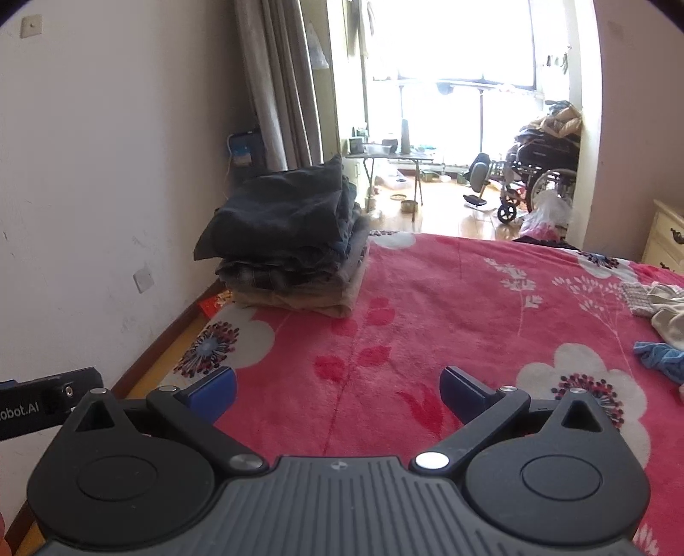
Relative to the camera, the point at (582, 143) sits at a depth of 110.9 centimetres.
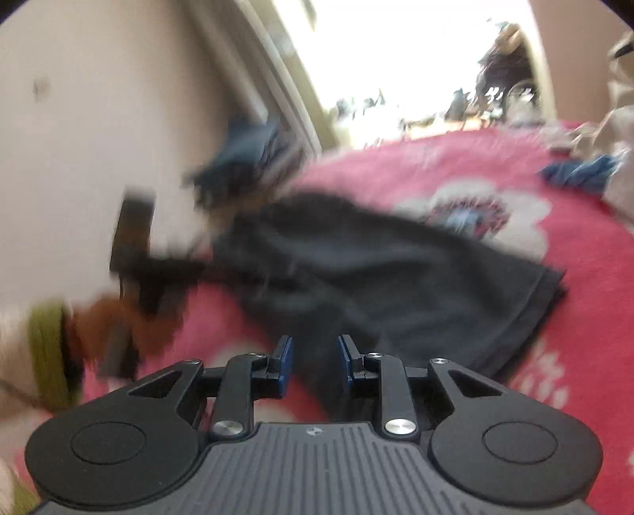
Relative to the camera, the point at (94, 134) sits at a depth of 97.8 centimetres.
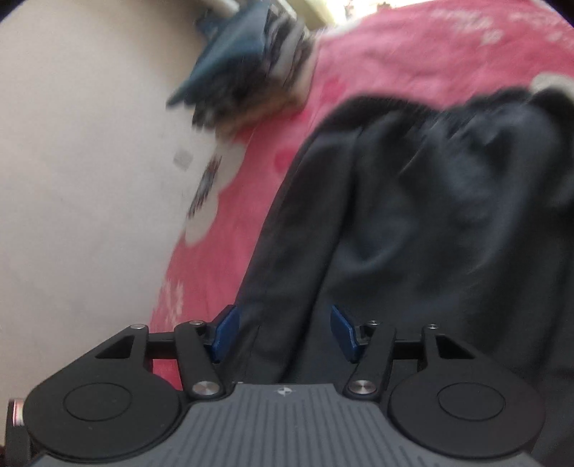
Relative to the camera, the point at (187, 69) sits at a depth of 109.5 centimetres.
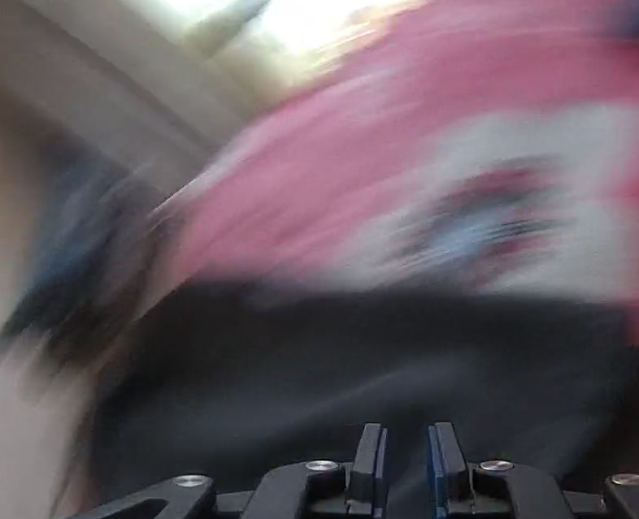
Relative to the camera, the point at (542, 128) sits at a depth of 36.8 centimetres.
